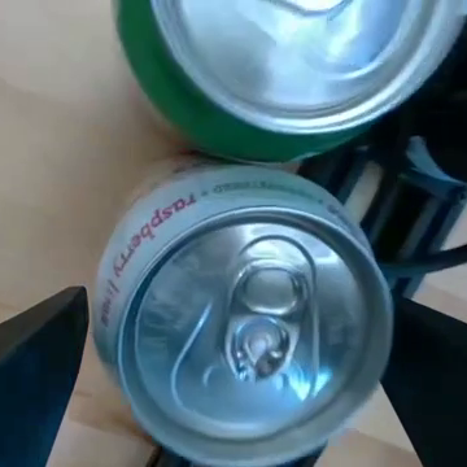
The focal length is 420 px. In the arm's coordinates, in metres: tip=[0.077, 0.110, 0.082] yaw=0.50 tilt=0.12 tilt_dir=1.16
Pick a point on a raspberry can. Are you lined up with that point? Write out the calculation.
Raspberry can: pixel (241, 318)
Going straight down, the gripper lands at: (232, 305)
Offset right in the image ≈ -0.003 m
Offset up in the image ≈ 0.007 m (measured in the arm's xy plane; from this camera angle, the point appears below the landing spot)
Image right, in the arm's axes = (cos(yaw), sin(yaw)) = (cos(0.50), sin(0.50)) = (0.878, 0.479)
Image up, in the arm's axes = (-sin(yaw), cos(yaw)) = (-0.479, 0.878)
Move = offset right · image right + offset up · image up = -0.003 · (0.878, 0.479) + 0.007 · (-0.479, 0.878) = (-0.006, 0.005) m
Target = tip + move = (0.077, 0.110) + (-0.006, 0.005) = (0.071, 0.115) m
Distance to move = √((-0.006)² + 0.005²) = 0.008 m
Lined up (within 0.02 m)? 0.008 < 0.02, so yes
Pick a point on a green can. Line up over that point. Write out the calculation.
Green can: pixel (299, 65)
Going straight down, the gripper lands at: (232, 305)
Offset right in the image ≈ 0.006 m
Offset up in the image ≈ 0.056 m
Image right, in the arm's axes = (cos(yaw), sin(yaw)) = (cos(0.50), sin(0.50)) = (0.878, 0.479)
Image up, in the arm's axes = (-sin(yaw), cos(yaw)) = (-0.479, 0.878)
Move = offset right · image right + offset up · image up = 0.006 · (0.878, 0.479) + 0.056 · (-0.479, 0.878) = (-0.022, 0.052) m
Target = tip + move = (0.077, 0.110) + (-0.022, 0.052) = (0.055, 0.162) m
Distance to move = √((-0.022)² + 0.052²) = 0.056 m
Lined up before moving (within 0.02 m)? 0.056 ≥ 0.02, so no
